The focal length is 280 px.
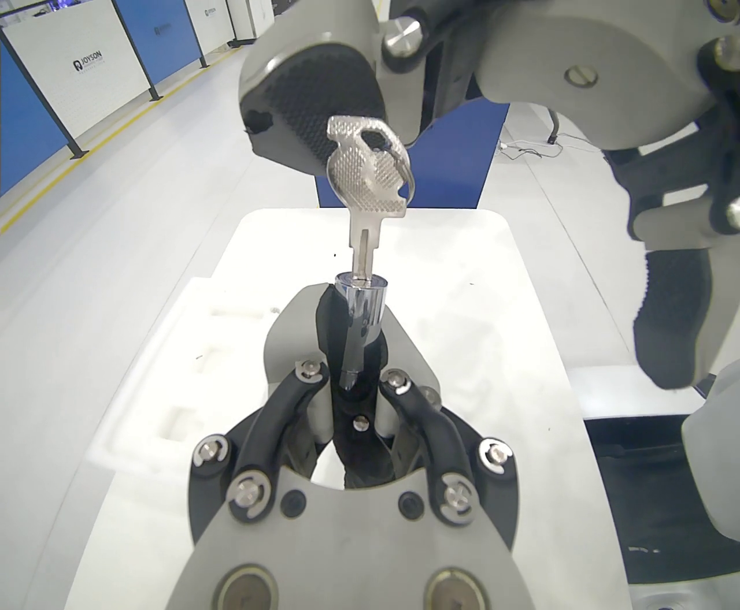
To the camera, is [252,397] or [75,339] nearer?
[252,397]

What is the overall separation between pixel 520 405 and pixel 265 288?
42.0cm

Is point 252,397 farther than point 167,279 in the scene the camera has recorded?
No

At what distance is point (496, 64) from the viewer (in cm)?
7.2

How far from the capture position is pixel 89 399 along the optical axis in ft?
3.464

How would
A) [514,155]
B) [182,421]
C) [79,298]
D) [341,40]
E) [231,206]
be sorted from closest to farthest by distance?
[341,40] → [182,421] → [79,298] → [231,206] → [514,155]

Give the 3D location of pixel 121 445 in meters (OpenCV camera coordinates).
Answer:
(-0.285, 0.166, 0.321)

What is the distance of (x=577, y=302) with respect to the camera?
3.987ft

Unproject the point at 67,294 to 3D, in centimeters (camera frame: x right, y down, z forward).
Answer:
(-156.0, -8.5, 141.0)

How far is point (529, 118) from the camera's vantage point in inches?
94.60

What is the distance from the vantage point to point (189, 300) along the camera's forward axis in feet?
1.500

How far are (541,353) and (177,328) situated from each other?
0.558m

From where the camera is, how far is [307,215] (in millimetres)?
648

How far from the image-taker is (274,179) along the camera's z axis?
192.4cm

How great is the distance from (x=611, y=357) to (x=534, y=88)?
140.7cm

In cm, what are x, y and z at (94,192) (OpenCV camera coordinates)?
(-204.1, -93.2, 204.0)

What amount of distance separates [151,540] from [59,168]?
12.071 ft

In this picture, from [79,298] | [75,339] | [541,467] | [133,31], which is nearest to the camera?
[541,467]

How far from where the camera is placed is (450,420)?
0.079 meters

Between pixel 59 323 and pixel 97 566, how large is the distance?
1.584m

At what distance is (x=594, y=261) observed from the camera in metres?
1.350

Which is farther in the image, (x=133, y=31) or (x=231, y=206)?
(x=133, y=31)

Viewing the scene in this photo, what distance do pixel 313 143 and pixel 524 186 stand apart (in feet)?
7.141
